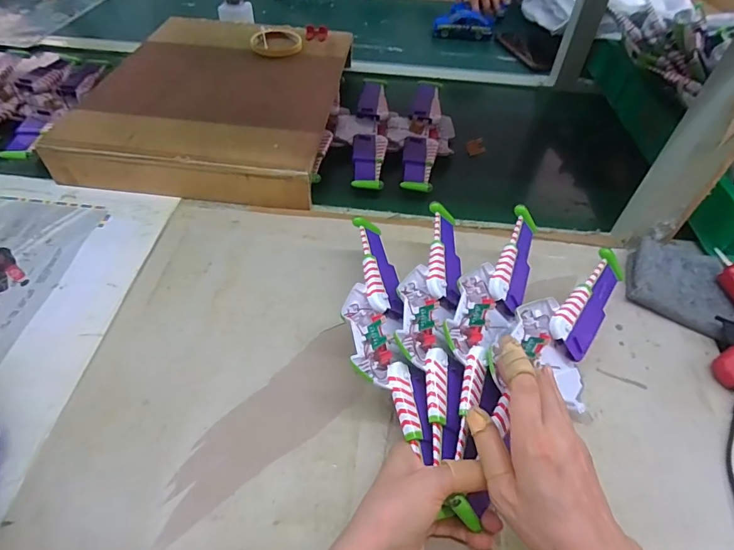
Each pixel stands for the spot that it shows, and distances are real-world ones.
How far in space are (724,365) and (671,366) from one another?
1.83 inches

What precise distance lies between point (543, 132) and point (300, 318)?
0.70m

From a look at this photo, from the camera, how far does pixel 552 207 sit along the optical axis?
35.24 inches

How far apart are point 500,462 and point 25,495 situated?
37.7cm

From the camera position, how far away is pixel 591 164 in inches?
32.97

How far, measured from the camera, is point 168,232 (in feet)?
1.81

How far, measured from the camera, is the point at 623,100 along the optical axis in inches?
30.06

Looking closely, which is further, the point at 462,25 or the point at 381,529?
the point at 462,25

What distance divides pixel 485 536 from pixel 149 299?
1.330ft

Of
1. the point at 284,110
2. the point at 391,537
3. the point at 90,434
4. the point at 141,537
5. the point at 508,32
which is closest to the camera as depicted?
the point at 391,537

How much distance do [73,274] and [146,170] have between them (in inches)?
6.22

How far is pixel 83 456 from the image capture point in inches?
14.81

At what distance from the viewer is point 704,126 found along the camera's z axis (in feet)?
1.43

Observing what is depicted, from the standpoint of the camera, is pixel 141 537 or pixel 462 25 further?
pixel 462 25

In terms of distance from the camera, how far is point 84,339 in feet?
1.47

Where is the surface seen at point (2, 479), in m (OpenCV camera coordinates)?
(-0.300, 0.169, 0.361)

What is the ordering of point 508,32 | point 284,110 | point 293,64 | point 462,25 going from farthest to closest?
1. point 508,32
2. point 462,25
3. point 293,64
4. point 284,110

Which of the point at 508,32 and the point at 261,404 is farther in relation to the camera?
the point at 508,32

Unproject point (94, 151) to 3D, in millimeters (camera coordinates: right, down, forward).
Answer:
(-348, -158, 559)

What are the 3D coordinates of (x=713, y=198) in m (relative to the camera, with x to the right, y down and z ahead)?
(0.436, -0.097, 0.550)

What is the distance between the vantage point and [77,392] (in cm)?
41.6

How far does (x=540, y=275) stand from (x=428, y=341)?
8.35 inches

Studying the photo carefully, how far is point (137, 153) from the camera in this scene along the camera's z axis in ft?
1.84
